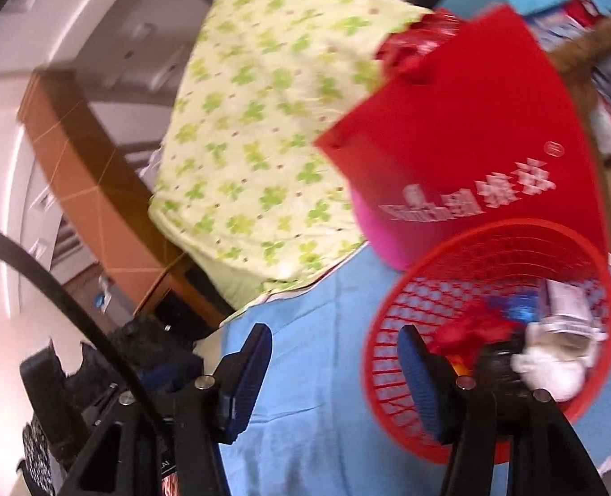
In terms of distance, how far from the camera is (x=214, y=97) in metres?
1.090

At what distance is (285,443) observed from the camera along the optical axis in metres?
0.404

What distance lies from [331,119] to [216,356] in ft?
3.191

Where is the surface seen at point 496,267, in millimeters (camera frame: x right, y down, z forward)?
(218, 21, 260)

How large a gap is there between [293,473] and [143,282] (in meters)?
1.238

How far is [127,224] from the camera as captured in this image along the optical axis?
1.148 meters

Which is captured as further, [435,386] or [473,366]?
[473,366]

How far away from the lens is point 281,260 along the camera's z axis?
1.113 metres

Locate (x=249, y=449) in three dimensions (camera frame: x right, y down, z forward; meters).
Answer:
(-0.130, 0.419, 0.455)

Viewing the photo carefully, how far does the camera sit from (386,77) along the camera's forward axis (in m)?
0.436

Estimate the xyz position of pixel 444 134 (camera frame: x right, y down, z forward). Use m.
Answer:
(0.126, -0.108, 0.217)

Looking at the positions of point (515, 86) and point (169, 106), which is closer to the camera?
point (515, 86)

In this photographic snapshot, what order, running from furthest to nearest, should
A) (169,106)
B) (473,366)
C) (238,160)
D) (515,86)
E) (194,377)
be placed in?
1. (169,106)
2. (238,160)
3. (194,377)
4. (473,366)
5. (515,86)

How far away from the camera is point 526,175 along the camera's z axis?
0.626 feet

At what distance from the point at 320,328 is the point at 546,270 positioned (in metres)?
0.535

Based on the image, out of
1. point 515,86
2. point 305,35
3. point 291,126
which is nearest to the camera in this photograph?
point 515,86

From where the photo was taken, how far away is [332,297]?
748 mm

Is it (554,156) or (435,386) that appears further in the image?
(554,156)

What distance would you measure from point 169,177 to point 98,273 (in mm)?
3759

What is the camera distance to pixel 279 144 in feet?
3.620

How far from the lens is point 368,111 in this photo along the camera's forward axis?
9.57 inches

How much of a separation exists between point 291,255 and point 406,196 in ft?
2.668

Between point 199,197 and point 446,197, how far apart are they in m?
1.201
